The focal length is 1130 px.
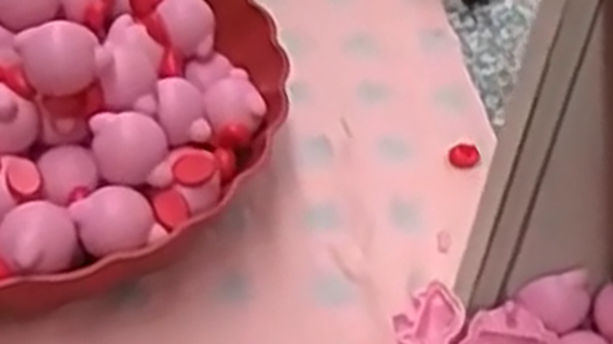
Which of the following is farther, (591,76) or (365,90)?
(365,90)

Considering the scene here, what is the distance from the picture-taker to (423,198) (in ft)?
1.697

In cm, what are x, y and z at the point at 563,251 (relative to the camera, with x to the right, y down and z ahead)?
(9.7, 3.0, 43.1)

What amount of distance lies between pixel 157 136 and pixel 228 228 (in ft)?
0.184

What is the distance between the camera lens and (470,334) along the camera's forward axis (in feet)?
1.447

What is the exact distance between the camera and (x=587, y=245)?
1.407 ft

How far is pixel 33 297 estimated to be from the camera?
425mm

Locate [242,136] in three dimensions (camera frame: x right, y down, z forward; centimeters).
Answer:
(-2.8, -1.6, 49.7)

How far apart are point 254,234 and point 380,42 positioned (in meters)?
0.162

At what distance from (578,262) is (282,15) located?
0.750 ft

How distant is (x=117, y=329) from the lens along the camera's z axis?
1.481 feet

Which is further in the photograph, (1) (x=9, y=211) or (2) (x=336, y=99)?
(2) (x=336, y=99)

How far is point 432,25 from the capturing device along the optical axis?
2.009 feet

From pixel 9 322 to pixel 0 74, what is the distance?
9.7cm

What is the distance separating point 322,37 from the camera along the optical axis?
1.963 ft

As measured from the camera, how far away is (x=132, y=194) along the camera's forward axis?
0.438m

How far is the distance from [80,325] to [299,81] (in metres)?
0.179

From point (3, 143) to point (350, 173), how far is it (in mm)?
169

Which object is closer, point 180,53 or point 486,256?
point 486,256

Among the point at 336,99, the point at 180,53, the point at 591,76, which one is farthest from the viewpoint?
the point at 336,99

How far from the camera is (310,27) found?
0.602 m

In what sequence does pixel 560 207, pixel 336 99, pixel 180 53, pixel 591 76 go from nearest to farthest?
1. pixel 591 76
2. pixel 560 207
3. pixel 180 53
4. pixel 336 99

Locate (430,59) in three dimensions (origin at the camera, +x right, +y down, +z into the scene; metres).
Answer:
(0.065, -0.059, 0.590)
